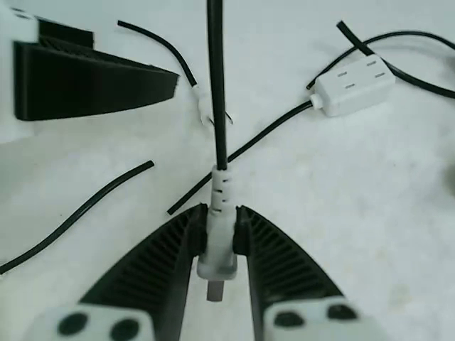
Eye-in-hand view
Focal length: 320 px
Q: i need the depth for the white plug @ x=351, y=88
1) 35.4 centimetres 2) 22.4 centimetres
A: 2
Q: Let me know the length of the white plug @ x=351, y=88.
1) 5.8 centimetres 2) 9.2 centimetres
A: 1
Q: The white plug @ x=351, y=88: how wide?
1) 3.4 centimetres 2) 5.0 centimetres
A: 1
